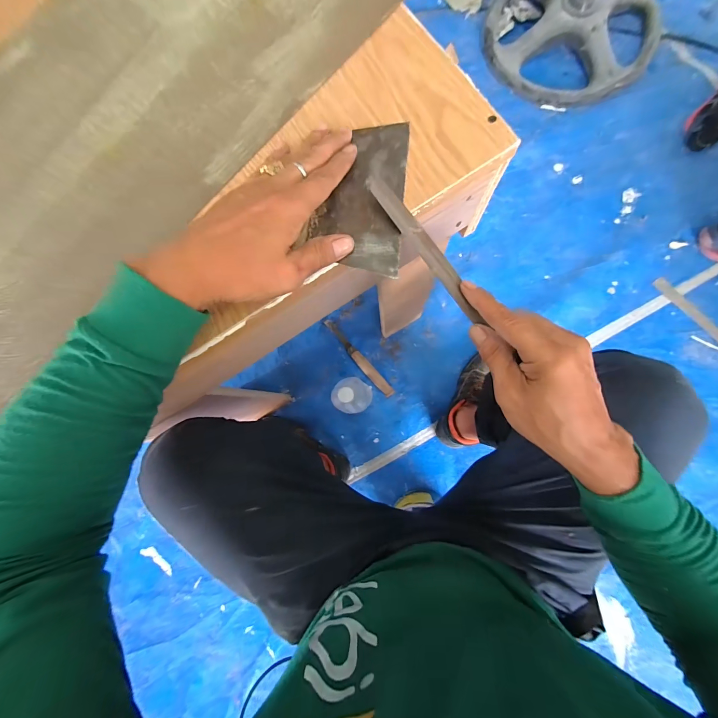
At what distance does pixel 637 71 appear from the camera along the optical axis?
920 millimetres

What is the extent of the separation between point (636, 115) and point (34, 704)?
1503mm

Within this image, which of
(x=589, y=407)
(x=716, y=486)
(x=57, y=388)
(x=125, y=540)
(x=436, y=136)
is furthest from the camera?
(x=125, y=540)

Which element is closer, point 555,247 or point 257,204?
point 257,204

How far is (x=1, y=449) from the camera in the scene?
0.652 feet

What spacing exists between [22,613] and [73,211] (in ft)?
1.10

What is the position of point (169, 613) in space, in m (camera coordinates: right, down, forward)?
(-0.514, 0.690, 0.871)

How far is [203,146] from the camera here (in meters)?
0.32

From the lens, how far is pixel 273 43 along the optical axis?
0.32 m

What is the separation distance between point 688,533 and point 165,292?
1.475 feet

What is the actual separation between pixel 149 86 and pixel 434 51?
287mm

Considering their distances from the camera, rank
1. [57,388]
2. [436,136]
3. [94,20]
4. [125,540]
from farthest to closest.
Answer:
[125,540]
[94,20]
[436,136]
[57,388]

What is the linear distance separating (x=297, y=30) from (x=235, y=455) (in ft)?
1.62

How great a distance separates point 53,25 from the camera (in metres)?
0.36

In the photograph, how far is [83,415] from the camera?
0.703ft

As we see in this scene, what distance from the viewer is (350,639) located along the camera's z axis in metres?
0.29

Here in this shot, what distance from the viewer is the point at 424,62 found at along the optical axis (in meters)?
0.31

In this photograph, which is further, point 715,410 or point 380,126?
point 715,410

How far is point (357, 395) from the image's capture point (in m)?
0.68

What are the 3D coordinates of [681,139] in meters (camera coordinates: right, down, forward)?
(0.878, -0.598, 0.874)

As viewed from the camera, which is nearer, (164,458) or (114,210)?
(114,210)

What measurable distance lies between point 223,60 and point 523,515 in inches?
25.39

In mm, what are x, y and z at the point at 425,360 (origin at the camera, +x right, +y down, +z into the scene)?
(184, 5, 894)
